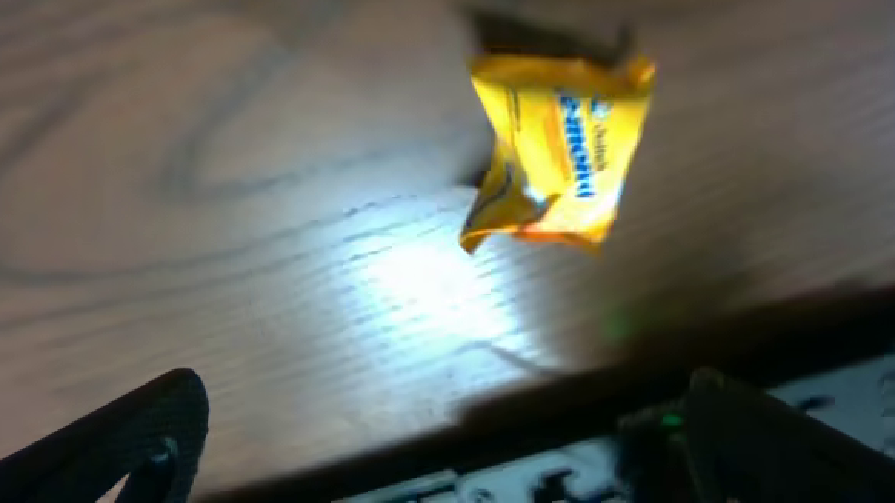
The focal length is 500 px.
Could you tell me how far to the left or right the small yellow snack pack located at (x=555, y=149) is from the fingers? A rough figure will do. Right by 4 cm.
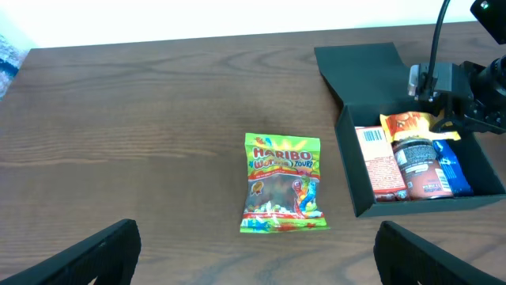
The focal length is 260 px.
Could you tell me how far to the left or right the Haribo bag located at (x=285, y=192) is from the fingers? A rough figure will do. Right by 5 cm.
